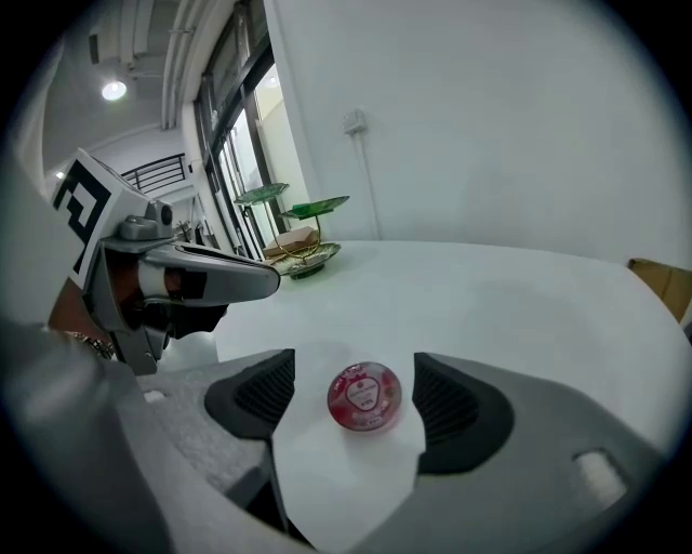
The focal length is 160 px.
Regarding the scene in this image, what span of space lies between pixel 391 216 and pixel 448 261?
368 mm

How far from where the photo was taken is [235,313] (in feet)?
1.206

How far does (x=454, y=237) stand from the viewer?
21.00 inches

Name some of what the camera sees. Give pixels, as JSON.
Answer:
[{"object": "green leaf-dish stand", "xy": [302, 253]}]

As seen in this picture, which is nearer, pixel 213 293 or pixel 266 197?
pixel 213 293

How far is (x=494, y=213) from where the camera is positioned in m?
0.413

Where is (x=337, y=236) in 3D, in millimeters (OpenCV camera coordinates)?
(-58, -206, 879)

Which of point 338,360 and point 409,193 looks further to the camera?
point 409,193

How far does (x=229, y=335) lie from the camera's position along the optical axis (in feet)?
0.944

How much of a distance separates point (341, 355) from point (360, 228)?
2.168 feet

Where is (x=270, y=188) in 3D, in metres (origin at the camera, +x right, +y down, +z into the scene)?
(-0.211, -0.231, 0.390)

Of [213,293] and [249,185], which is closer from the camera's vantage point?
[213,293]

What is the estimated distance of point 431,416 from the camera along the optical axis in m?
0.057

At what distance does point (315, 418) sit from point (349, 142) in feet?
2.768

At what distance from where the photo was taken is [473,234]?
488 mm

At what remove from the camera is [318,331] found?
0.253 metres

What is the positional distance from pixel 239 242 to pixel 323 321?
3651 mm

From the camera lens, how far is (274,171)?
1.437 m
